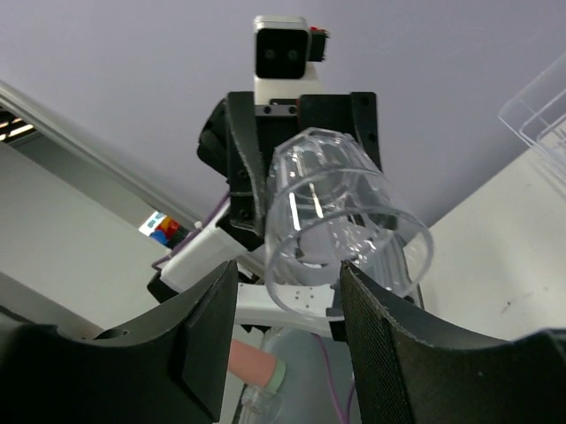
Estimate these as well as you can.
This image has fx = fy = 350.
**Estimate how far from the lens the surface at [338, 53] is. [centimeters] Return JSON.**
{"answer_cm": 58.3}

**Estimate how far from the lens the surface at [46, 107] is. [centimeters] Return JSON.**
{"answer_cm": 73.0}

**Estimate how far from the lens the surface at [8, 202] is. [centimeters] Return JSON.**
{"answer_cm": 224.8}

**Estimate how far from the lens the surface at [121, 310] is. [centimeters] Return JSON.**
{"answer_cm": 218.8}

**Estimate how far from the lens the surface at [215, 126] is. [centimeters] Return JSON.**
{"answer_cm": 32.9}

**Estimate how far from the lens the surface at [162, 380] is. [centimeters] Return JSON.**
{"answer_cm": 6.2}

